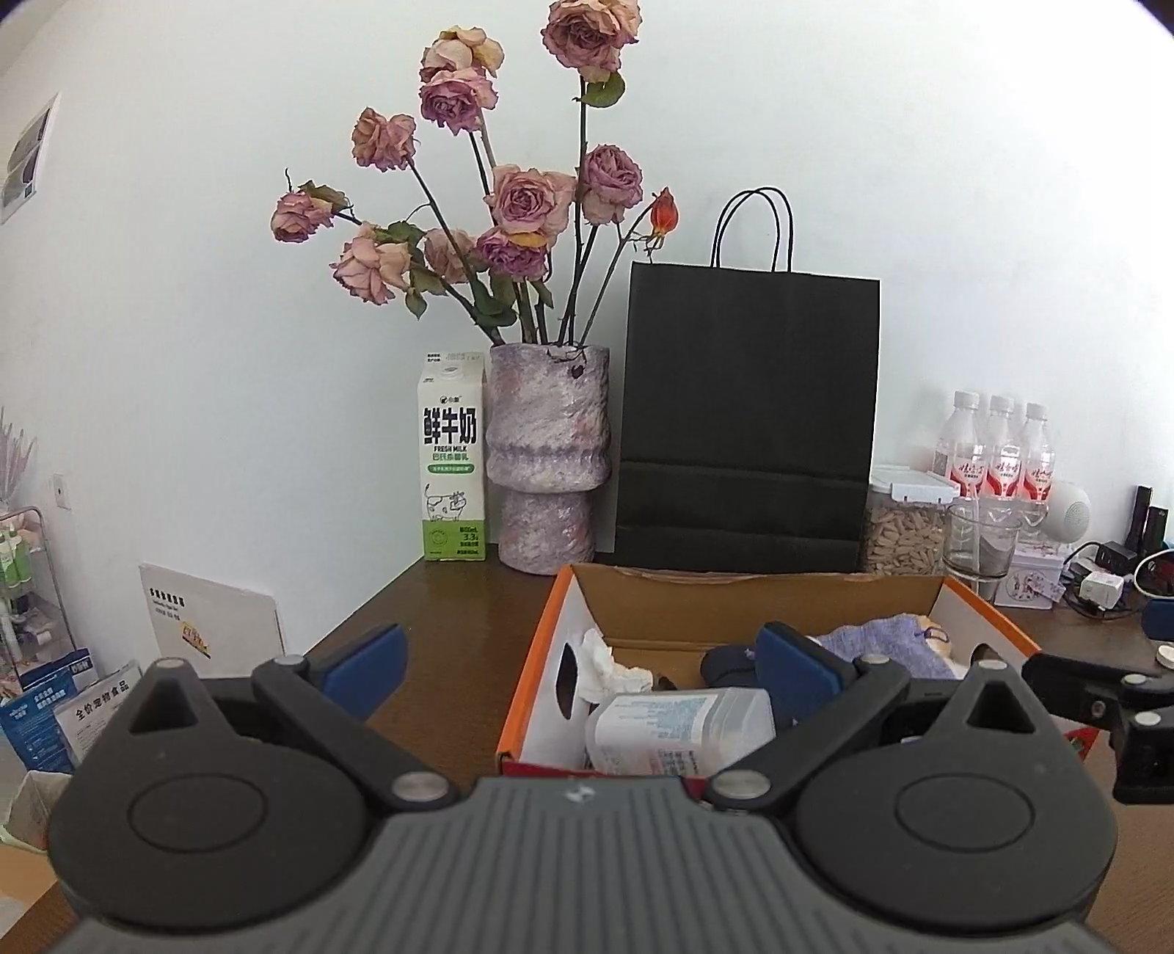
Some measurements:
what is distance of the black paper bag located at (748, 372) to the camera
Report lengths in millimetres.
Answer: Approximately 507 millimetres
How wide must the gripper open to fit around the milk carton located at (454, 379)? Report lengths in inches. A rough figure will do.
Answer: Approximately 3 inches
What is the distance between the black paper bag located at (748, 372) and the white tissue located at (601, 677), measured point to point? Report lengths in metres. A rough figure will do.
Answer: Approximately 0.32 metres
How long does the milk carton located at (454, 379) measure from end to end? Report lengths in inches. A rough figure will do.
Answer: Approximately 9 inches
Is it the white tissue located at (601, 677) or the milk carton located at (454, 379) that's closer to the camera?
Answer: The white tissue
